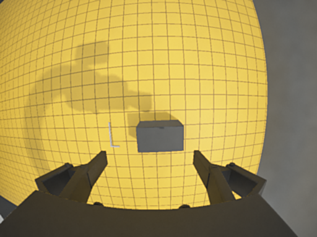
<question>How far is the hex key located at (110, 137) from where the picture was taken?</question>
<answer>0.250 m</answer>
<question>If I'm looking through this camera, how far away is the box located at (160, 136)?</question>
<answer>0.199 m</answer>
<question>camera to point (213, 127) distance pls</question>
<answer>0.255 m</answer>
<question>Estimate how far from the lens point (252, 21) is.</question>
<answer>0.217 m</answer>
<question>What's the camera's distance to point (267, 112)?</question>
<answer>0.429 m</answer>
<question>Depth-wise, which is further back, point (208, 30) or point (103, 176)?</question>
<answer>point (103, 176)</answer>
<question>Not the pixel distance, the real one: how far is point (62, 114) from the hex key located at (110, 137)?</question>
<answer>0.118 m</answer>
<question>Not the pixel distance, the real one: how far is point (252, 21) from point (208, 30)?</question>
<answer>0.133 m</answer>
